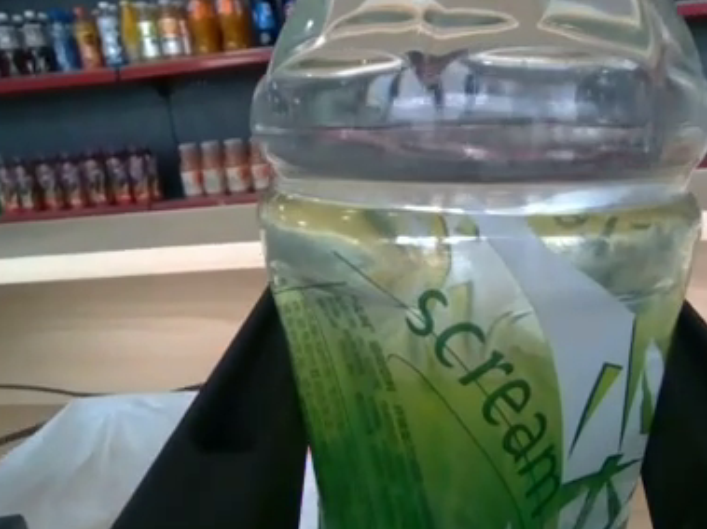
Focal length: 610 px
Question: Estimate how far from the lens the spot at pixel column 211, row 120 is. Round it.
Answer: Roughly 181 centimeters.

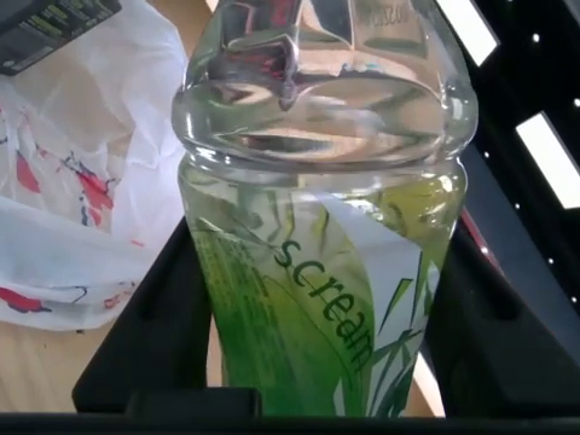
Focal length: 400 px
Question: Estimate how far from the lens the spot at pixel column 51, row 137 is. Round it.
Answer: Roughly 30 centimeters.

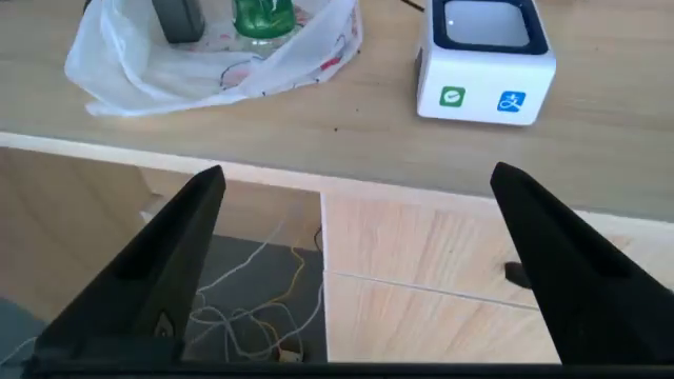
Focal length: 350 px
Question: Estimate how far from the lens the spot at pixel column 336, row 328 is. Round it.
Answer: Roughly 54 centimeters.

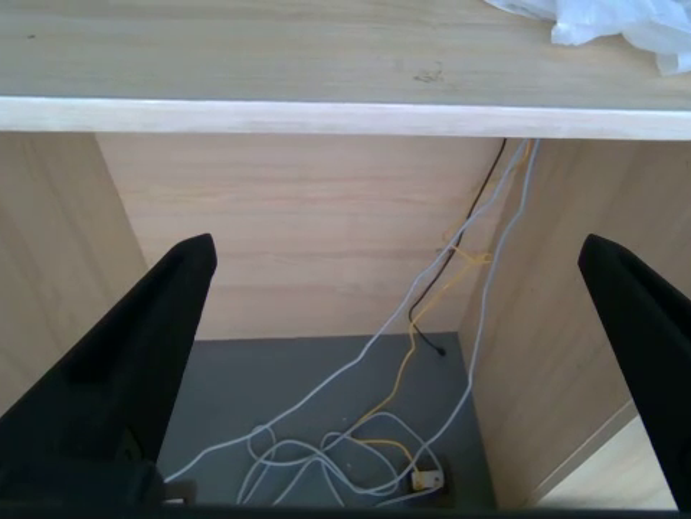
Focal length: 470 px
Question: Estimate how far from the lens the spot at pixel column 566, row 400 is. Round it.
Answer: Roughly 72 centimeters.

